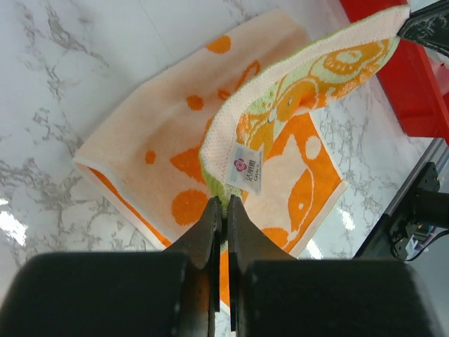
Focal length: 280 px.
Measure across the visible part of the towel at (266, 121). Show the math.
True size ≈ 25.0 cm
Endpoints: (148, 240), (369, 18)
Size in pixels = √((369 - 148)² + (240 - 18)²) = 313 px
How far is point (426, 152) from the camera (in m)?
0.546
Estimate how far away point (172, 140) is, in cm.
25.6
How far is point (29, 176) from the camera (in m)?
0.200
